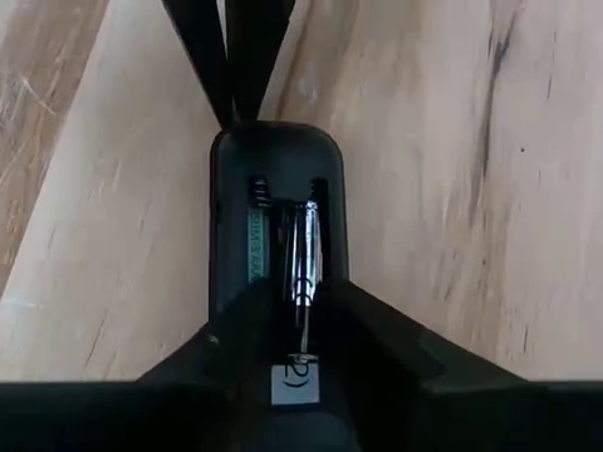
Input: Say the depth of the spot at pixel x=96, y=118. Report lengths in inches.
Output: 5.2 in
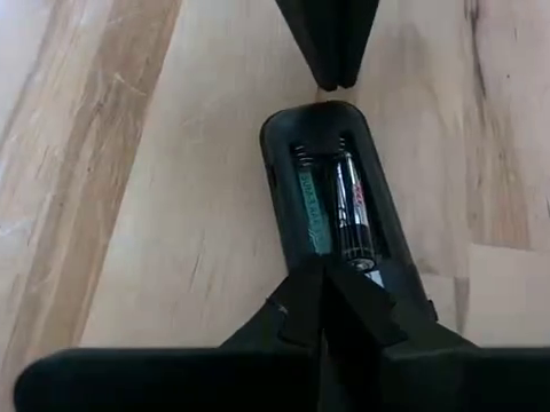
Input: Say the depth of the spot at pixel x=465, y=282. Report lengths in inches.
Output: 5.0 in
